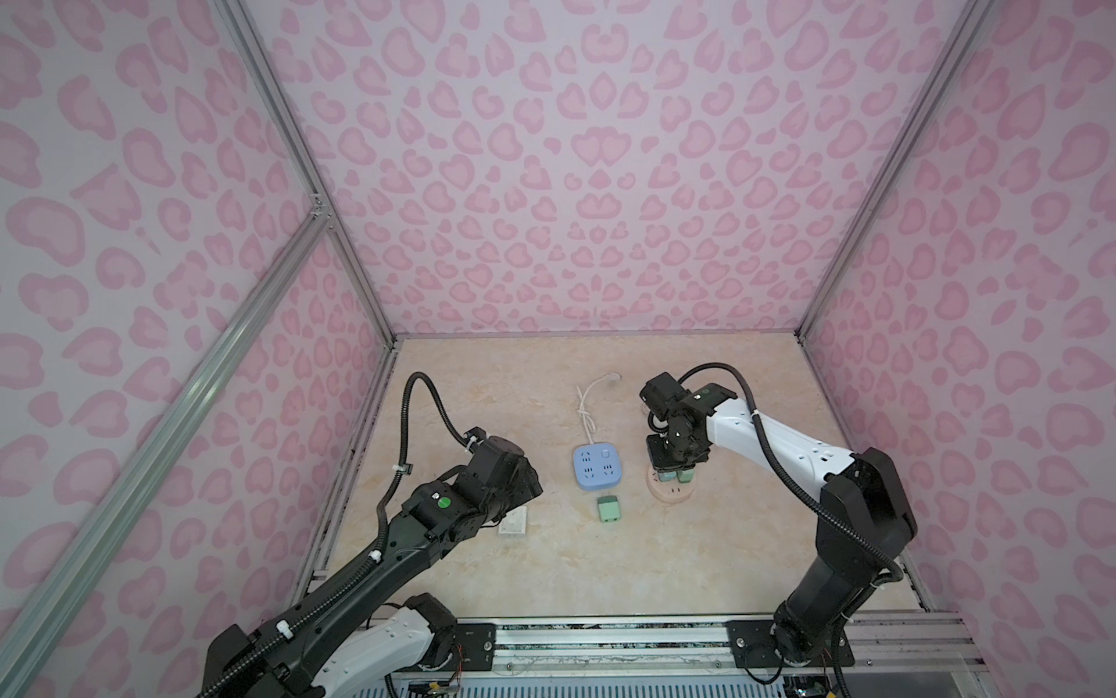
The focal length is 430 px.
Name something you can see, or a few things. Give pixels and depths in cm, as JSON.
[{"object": "blue square power strip", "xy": [597, 465], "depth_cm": 94.0}, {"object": "white power strip cable", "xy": [614, 377], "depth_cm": 111.3}, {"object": "aluminium base rail", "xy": [695, 646], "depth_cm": 76.4}, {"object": "green plug adapter", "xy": [609, 511], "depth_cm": 88.9}, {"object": "aluminium frame diagonal bar", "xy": [158, 446], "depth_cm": 55.9}]
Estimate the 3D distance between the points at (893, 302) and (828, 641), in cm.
69.3
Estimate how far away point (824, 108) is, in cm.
83.0
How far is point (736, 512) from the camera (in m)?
0.90
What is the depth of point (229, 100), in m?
0.71
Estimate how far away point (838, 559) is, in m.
0.48
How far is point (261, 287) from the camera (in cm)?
76.5
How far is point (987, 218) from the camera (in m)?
0.72
